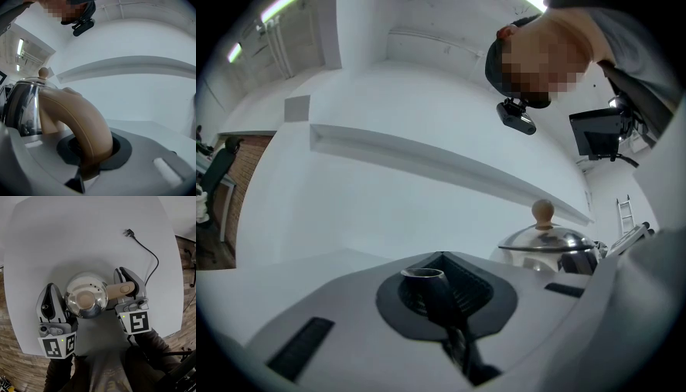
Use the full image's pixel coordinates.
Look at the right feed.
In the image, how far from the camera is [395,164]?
2.517ft

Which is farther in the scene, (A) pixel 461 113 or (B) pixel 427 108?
(A) pixel 461 113

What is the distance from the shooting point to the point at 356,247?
0.57 meters

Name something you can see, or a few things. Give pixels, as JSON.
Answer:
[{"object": "spout", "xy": [425, 281]}]

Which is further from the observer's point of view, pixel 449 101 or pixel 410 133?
pixel 449 101

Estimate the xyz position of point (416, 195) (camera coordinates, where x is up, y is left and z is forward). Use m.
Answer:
(0.005, 0.159, 0.754)

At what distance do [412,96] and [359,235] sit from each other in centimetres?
113.5

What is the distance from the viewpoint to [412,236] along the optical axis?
2.232ft

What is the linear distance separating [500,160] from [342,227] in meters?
1.20

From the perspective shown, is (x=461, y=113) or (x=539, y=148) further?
(x=539, y=148)

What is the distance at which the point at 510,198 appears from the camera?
98.1cm

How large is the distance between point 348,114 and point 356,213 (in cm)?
72.0

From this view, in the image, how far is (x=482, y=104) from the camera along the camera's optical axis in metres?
1.10

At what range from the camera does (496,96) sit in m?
1.34

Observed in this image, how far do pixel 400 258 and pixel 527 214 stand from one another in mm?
1168

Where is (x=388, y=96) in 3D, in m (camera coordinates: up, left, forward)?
(0.821, 0.433, 0.748)

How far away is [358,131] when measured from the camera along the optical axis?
2.027 ft

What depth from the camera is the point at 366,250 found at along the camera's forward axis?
22.93 inches
